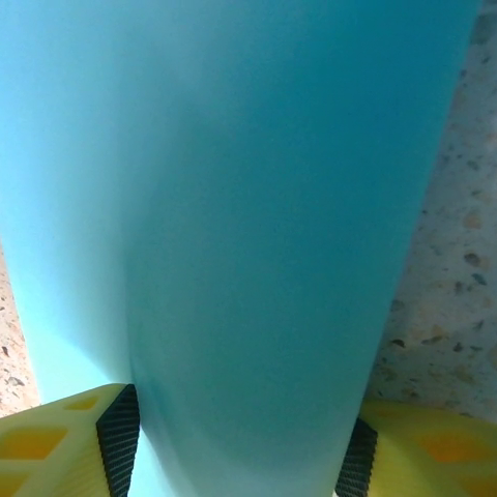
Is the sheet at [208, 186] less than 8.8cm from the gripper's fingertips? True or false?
true
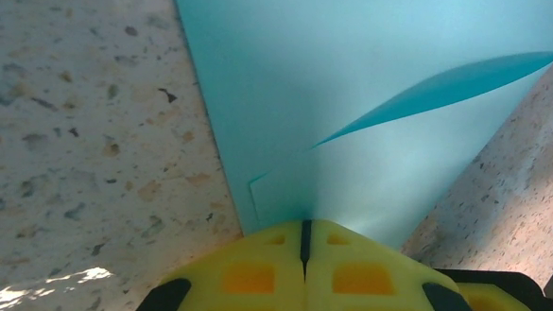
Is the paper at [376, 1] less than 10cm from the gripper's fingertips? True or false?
true
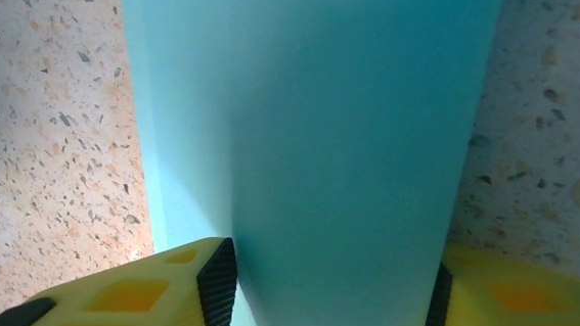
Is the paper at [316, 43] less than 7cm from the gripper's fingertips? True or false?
true
